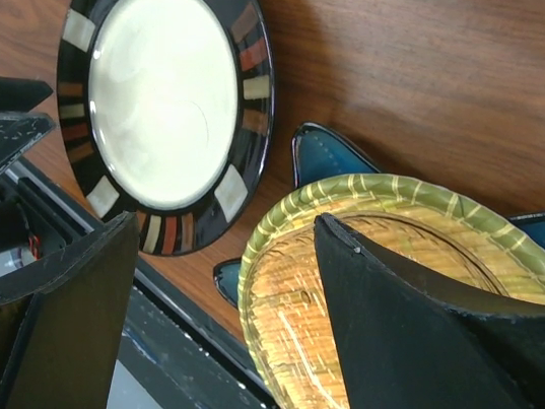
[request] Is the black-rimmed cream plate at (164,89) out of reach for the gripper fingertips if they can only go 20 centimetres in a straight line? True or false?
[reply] False.
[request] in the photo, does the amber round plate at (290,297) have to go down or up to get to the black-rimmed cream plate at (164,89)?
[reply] Up.
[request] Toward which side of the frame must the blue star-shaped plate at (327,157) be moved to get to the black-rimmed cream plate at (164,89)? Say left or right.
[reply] Left.
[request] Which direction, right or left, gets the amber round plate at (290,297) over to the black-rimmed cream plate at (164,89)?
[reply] Left.
